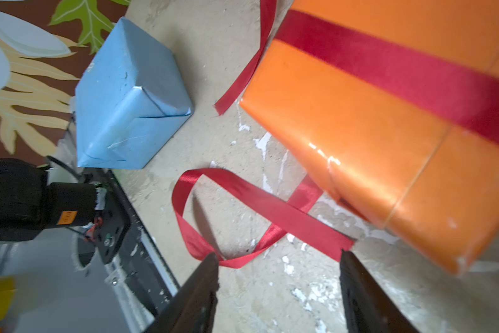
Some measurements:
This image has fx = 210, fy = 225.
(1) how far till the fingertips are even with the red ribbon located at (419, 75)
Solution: About 26 mm along the axis.
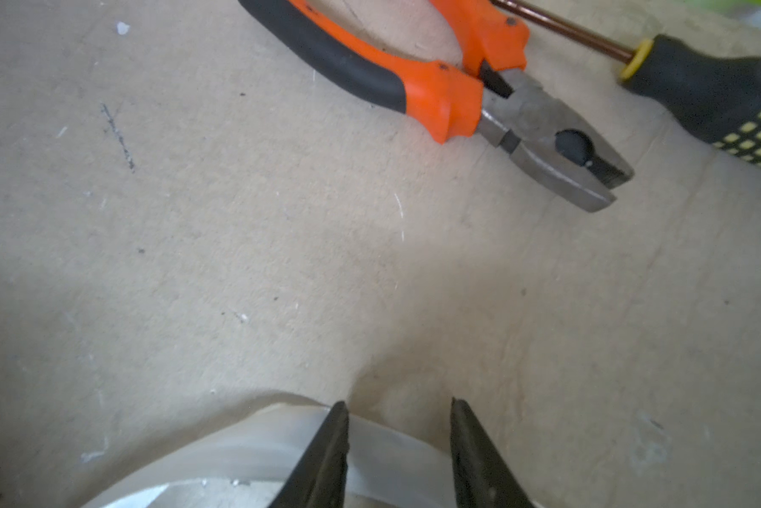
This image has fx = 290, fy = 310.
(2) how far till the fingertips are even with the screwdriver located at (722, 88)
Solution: About 56 mm along the axis.
